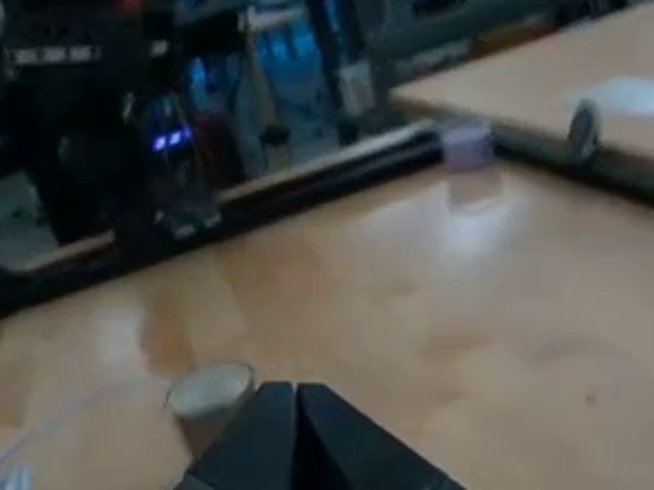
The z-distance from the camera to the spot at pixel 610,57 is 988 millimetres.
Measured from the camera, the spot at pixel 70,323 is 621 millimetres away.
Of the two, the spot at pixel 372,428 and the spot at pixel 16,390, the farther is the spot at pixel 16,390.
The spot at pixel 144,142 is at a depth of 685 millimetres.
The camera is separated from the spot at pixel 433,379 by 419 millimetres.
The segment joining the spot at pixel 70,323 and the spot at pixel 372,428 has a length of 584 millimetres.
